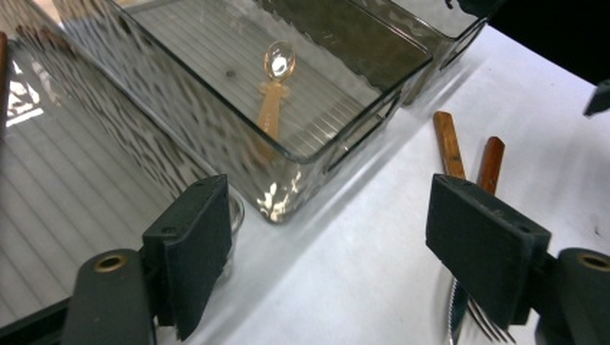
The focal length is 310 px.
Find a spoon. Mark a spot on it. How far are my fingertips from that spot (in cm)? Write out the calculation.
Where the fingertips would meet: pixel (331, 193), depth ≈ 11.4 cm
Spoon: pixel (281, 59), depth ≈ 30.0 cm
Forward = object depth − fingertip depth = 30.0 − 11.4 = 18.6 cm
Right of the fingertips ≈ -3.2 cm
Down from the fingertips ≈ -11.7 cm
Straight-line distance = √(forward² + right² + down²) = √(18.6² + (-3.2)² + (-11.7)²) = 22.2 cm
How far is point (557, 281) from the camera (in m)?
0.062
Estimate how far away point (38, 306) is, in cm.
15.4
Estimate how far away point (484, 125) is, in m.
0.321
